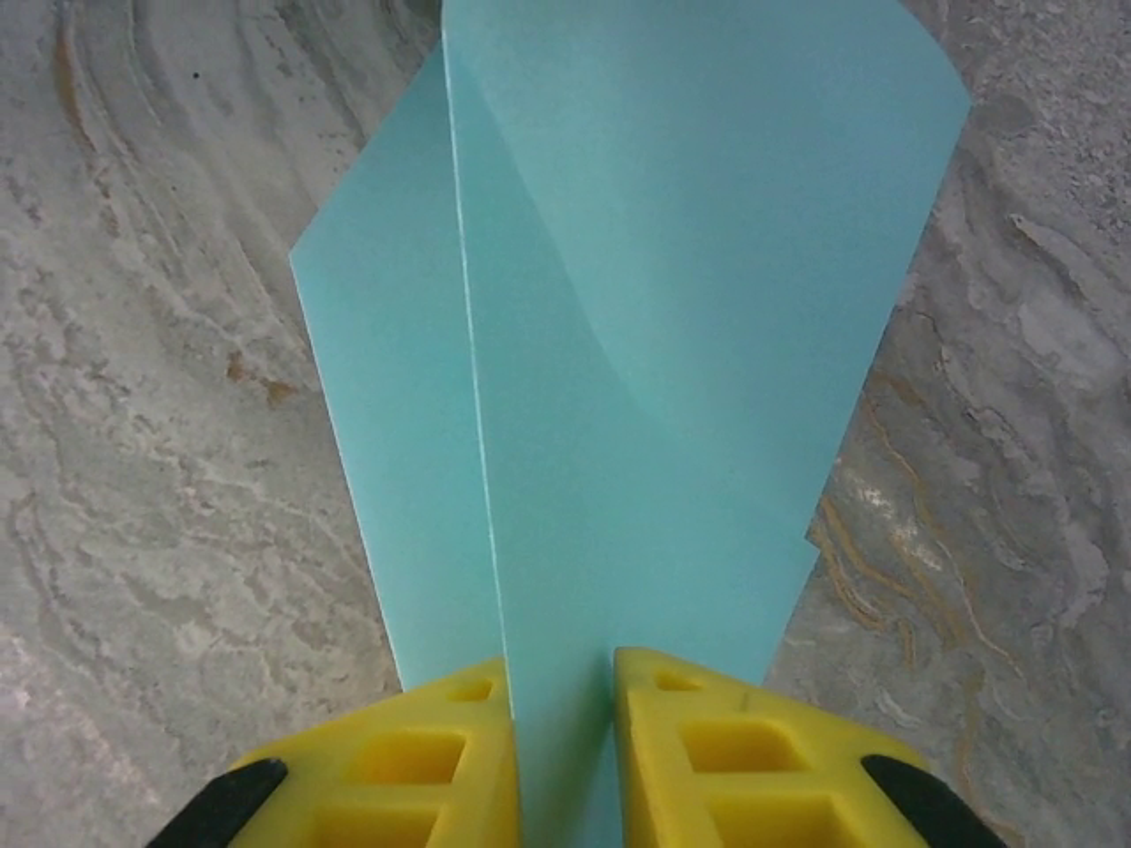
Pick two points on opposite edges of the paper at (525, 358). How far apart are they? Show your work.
Actual size: about 9.6 cm
Edges: (298, 281), (828, 462)
Apparent size = sqrt((828 - 298)^2 + (462 - 281)^2) = 560 px
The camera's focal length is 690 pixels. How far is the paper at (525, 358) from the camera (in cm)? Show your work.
Distance = focal length * actual size / apparent size = 690 * 9.6 / 560 = 11.8 cm
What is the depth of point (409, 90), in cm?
12.3
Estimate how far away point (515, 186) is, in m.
0.121
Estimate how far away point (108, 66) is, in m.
0.115
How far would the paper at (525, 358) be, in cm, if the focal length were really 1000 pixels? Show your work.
Distance = focal length * actual size / apparent size = 1000 * 9.6 / 560 = 17.1 cm
